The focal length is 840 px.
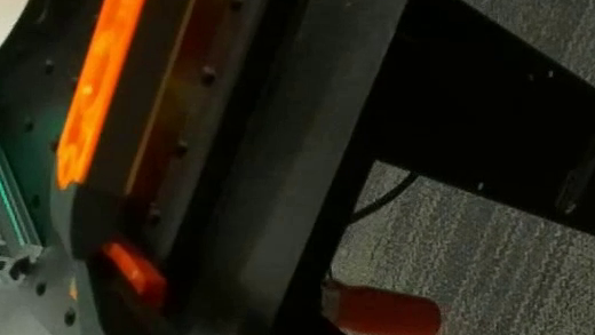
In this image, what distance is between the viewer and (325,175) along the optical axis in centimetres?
25.3

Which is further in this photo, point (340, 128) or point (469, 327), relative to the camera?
point (469, 327)

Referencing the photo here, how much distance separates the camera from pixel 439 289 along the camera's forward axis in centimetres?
108.9

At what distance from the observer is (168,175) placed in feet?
0.938

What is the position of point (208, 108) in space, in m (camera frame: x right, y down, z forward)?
(-0.029, -0.019, 0.279)

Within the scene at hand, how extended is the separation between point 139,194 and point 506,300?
811 millimetres

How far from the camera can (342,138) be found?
0.825 feet

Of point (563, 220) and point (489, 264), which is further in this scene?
point (489, 264)

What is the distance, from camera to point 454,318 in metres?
1.063

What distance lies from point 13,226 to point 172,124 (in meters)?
0.093

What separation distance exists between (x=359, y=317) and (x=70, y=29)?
6.73 inches

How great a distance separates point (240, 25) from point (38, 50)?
12.7 centimetres

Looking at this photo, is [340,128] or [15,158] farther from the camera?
[15,158]

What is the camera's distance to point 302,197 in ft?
0.848

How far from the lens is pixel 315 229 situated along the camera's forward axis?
254 millimetres

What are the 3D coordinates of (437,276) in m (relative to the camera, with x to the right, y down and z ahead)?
(0.186, 0.144, 1.095)

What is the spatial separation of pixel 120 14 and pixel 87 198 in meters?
0.059

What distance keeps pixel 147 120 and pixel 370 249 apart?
36.55 inches

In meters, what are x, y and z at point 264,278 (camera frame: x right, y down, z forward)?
(-0.010, 0.035, 0.263)

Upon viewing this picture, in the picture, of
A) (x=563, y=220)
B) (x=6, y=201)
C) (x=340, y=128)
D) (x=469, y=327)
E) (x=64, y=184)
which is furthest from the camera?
(x=469, y=327)

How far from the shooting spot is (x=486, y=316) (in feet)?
3.386

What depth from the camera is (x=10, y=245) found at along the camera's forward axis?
325 millimetres

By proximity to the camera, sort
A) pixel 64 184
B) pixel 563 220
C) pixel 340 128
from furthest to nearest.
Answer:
pixel 563 220, pixel 64 184, pixel 340 128
